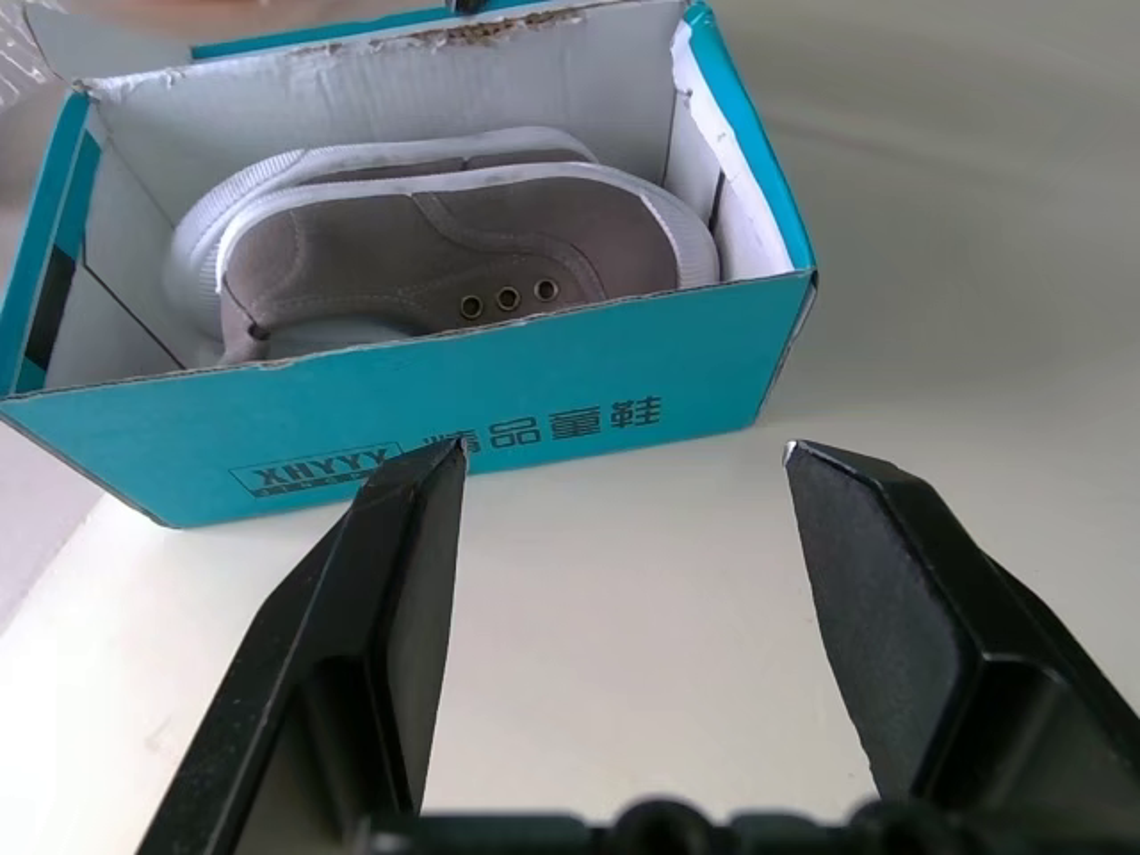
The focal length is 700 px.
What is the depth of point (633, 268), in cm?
21.6
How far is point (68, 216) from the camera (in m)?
0.202
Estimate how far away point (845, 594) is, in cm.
8.4
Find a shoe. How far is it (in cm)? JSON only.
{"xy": [460, 250], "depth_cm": 20.9}
